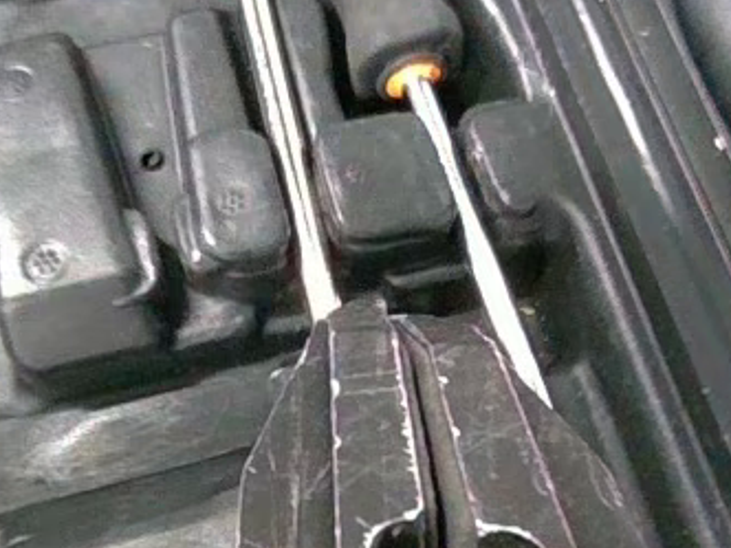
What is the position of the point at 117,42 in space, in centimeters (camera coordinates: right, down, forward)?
(-3.8, -3.5, 13.3)

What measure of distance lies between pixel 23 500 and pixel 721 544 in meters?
0.089

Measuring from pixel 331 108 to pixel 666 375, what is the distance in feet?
0.192

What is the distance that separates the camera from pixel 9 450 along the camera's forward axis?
11.5cm

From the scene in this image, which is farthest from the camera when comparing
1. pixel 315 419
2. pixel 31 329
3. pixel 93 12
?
pixel 93 12

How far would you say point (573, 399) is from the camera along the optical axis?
0.390 feet

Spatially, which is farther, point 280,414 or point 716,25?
point 716,25

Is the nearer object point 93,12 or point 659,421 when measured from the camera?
point 659,421

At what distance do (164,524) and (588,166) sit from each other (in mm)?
73

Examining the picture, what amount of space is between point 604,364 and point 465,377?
0.045 meters

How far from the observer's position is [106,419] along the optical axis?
118 mm

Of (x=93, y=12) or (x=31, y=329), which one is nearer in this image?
(x=31, y=329)

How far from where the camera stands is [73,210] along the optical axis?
114 mm

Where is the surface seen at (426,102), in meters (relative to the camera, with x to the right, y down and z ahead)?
(0.009, -0.025, 0.127)

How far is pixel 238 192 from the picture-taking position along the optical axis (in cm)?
11.8

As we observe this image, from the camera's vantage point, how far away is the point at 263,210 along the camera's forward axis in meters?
0.117

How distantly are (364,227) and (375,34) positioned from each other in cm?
3.1

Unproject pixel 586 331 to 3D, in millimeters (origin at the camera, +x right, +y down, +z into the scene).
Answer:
(30, 8, 118)

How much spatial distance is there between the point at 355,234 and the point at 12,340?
46mm

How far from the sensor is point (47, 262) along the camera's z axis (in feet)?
0.365

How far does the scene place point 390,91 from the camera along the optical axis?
0.430 ft

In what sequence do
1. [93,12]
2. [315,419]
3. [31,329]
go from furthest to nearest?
1. [93,12]
2. [31,329]
3. [315,419]

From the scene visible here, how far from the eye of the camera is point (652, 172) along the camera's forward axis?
11.8 centimetres
